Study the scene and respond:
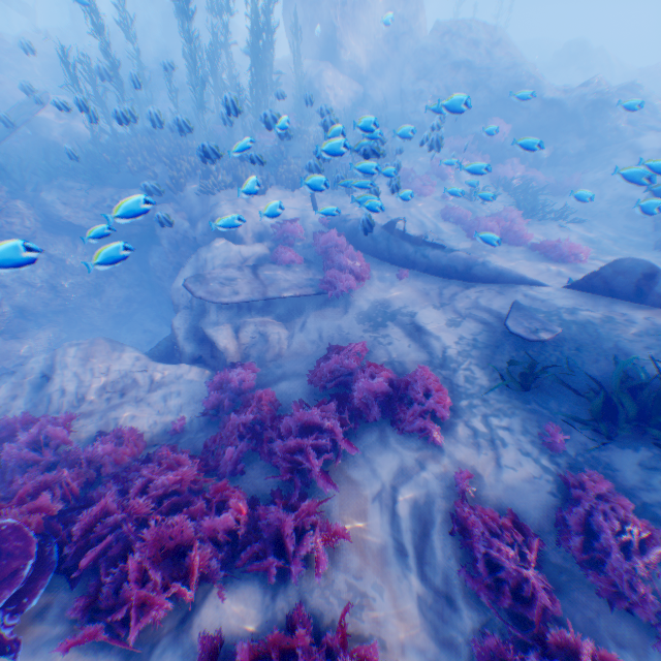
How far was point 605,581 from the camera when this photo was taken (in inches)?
152

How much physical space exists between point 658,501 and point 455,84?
71.1 feet

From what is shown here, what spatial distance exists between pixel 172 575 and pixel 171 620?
1.39ft

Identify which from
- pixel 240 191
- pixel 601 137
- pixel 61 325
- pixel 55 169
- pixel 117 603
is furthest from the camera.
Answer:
pixel 601 137

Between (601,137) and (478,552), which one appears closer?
(478,552)

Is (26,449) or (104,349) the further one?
(104,349)

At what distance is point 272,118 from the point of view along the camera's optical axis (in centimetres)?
896

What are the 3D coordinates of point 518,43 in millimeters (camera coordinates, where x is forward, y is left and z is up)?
(41469, -23650, 35961)

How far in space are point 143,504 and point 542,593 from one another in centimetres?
505

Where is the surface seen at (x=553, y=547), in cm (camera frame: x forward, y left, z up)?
(433, -292, -285)

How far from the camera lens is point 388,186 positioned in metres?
10.2

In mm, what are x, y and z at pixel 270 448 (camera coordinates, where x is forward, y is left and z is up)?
(6078, 1111, -2175)

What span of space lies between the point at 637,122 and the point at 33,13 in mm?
46464

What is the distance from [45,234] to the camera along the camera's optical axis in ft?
42.4

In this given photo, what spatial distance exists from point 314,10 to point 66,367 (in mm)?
21756

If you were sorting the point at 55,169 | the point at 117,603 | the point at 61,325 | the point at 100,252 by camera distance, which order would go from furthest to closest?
the point at 61,325 → the point at 55,169 → the point at 100,252 → the point at 117,603

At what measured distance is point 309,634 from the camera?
3.42 m

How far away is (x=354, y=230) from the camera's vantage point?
38.9ft

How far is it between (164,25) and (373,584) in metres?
40.7

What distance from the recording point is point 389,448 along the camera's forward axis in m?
5.45

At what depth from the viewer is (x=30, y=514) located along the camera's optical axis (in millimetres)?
4215

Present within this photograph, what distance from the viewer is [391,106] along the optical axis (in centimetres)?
2152

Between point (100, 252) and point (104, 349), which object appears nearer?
point (100, 252)
